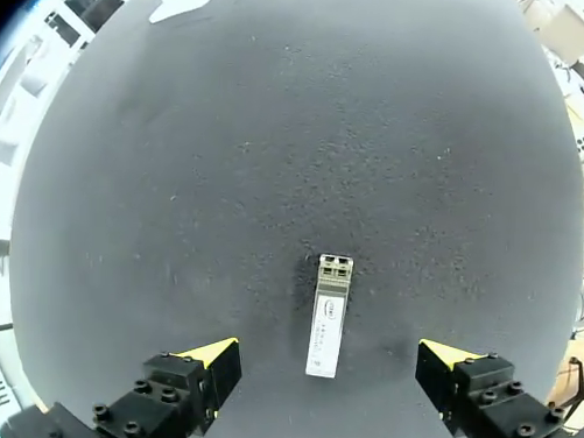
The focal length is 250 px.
Determine the physical width of the optical module. Measure in inches. Leave out the unit.
0.5
